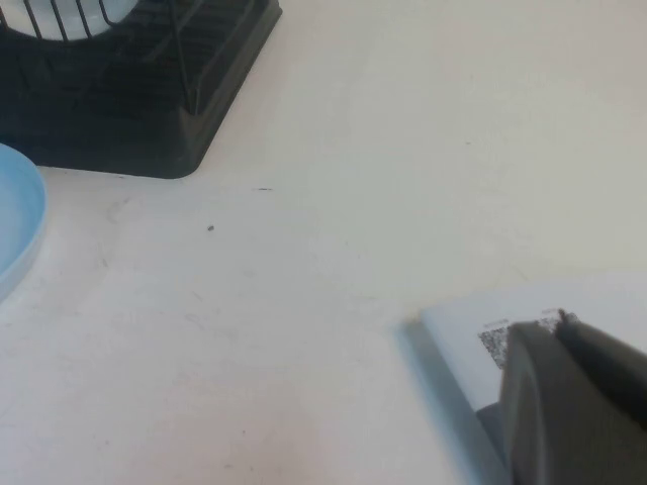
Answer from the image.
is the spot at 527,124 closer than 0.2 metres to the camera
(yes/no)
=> No.
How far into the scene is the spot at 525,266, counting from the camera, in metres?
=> 0.315 metres.
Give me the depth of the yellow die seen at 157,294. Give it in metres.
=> This image doesn't seem to have a yellow die in it.
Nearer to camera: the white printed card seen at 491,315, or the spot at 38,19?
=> The white printed card seen at 491,315.
